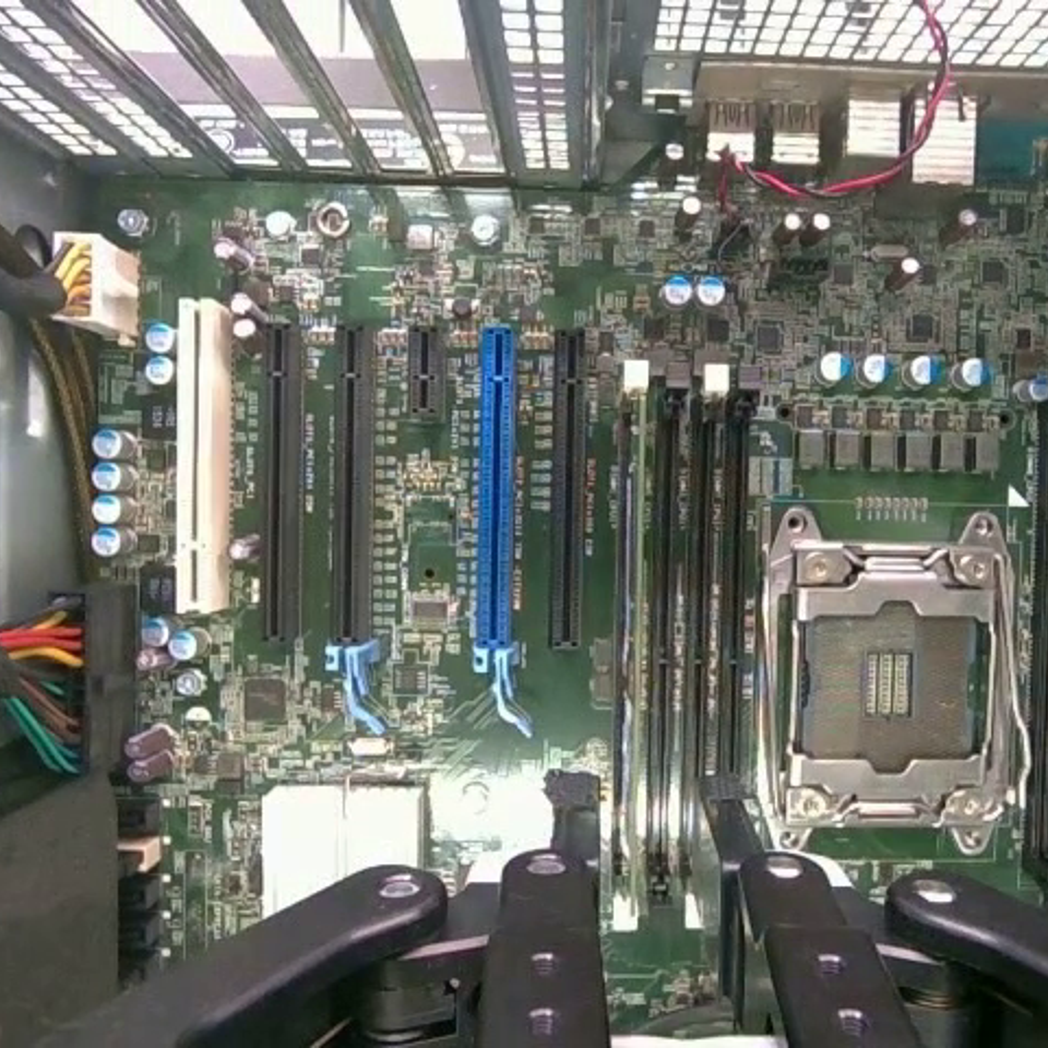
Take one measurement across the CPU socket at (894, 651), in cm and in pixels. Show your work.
True size ≈ 8.3 cm
Endpoints: (888, 825), (898, 544)
Apparent size = √((898 - 888)² + (825 - 544)²) = 281 px
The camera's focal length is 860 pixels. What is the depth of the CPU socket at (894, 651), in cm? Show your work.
Depth = focal length × true size / apparent size = 860 × 8.3 / 281 = 25.4 cm
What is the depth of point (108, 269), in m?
0.226
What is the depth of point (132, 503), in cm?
24.4
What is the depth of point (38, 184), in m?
0.227
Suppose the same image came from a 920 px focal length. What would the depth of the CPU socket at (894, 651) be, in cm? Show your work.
Depth = focal length × true size / apparent size = 920 × 8.3 / 281 = 27.2 cm
